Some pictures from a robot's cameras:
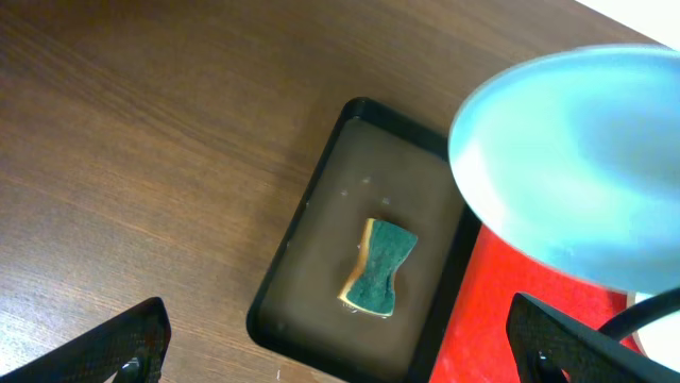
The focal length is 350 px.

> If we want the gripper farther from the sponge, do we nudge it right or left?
left
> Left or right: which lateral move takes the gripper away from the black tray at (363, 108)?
left
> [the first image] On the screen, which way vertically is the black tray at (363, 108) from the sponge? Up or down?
up
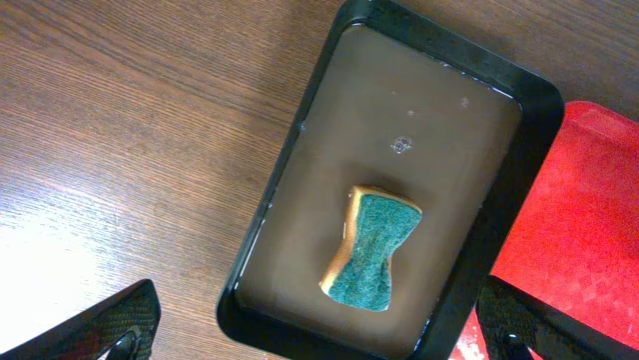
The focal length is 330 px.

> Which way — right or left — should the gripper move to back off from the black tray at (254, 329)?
right
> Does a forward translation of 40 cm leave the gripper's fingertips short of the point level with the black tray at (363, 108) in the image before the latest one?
no
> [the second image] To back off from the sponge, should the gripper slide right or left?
left
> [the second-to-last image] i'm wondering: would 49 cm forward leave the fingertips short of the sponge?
no
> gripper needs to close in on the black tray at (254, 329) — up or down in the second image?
down
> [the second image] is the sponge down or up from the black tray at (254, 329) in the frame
up
